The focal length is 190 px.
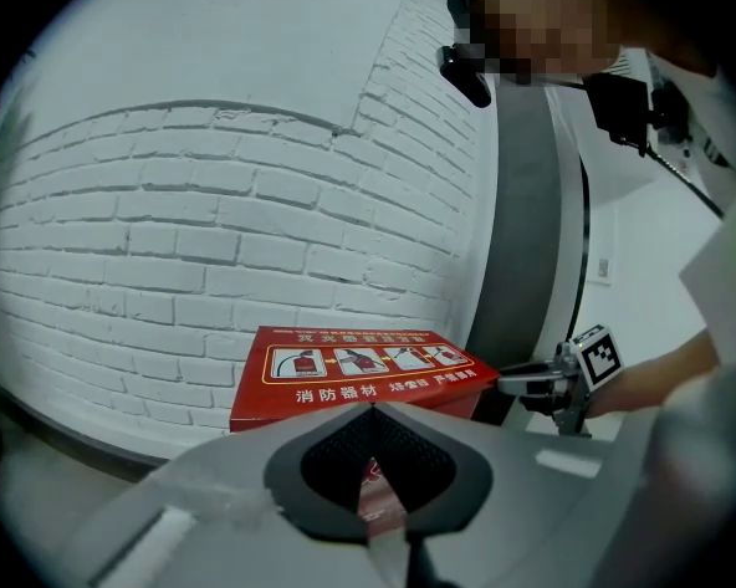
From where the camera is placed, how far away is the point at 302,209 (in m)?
0.320

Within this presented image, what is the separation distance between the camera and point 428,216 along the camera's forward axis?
42.9 cm

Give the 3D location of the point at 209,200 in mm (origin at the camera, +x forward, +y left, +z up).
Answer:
(251, 276, 168)

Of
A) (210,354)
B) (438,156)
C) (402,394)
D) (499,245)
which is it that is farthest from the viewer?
(499,245)

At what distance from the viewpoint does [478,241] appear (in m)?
0.489

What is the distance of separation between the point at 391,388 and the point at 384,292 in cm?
25.4

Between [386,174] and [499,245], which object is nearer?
[386,174]

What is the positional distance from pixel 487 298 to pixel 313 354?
48.4 centimetres

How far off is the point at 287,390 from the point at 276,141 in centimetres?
40.8

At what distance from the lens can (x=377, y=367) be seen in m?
0.223

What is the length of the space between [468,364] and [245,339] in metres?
0.399

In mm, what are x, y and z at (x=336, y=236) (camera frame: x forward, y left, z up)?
(354, 61, 112)

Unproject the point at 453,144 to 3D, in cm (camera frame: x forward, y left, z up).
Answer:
(42.5, -23.9, 41.7)

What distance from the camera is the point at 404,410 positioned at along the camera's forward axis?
3.57 inches

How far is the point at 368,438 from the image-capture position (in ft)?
0.302

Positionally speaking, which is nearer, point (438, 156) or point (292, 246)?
point (292, 246)

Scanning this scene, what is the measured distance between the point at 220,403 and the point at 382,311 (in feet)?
1.383

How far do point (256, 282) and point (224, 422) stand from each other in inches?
13.44

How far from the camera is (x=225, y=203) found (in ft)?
0.865

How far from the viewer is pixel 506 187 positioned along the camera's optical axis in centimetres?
44.0

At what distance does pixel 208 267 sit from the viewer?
0.270 m

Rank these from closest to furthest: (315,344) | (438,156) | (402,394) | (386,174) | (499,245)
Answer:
(402,394) < (315,344) < (386,174) < (438,156) < (499,245)

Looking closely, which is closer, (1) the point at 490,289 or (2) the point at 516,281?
(2) the point at 516,281
